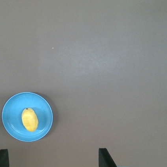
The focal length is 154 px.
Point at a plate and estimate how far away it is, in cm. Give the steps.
Pixel: (11, 118)
Opposite edges: (9, 99), (45, 134)
Apparent size = √((45 − 9)² + (134 − 99)²) = 50 px
Actual size ≈ 19.7 cm
Depth = focal length × actual size / apparent size = 154 × 19.7 / 50 = 60.7 cm
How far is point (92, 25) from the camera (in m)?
0.566
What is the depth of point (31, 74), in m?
0.592
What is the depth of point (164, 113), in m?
0.613
